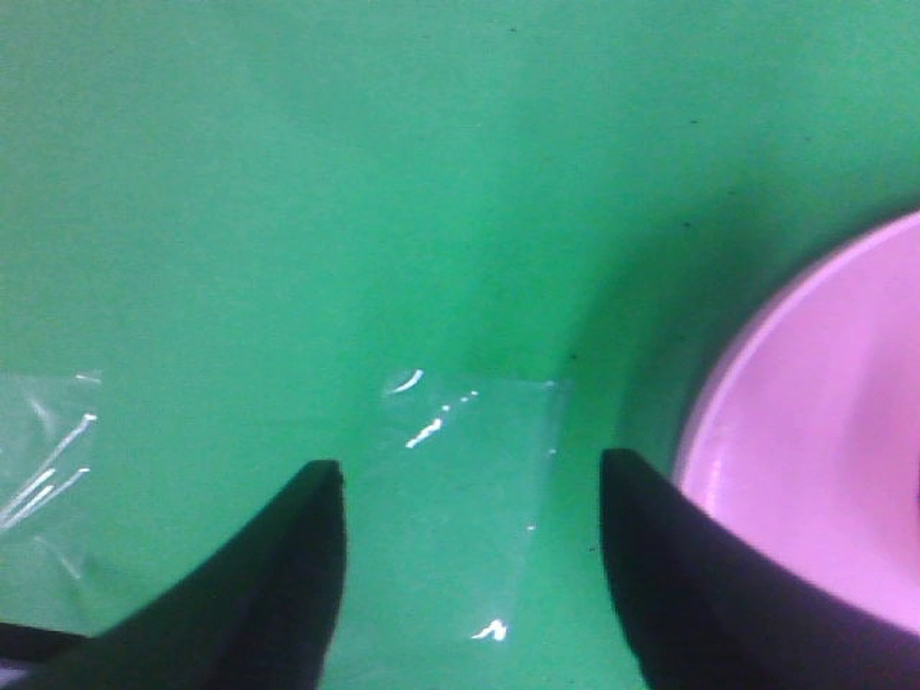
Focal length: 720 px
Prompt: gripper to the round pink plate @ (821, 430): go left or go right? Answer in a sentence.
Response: Pretty sure it's right.

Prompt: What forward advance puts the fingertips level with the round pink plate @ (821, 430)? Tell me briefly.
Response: Around 8.9 cm to go.

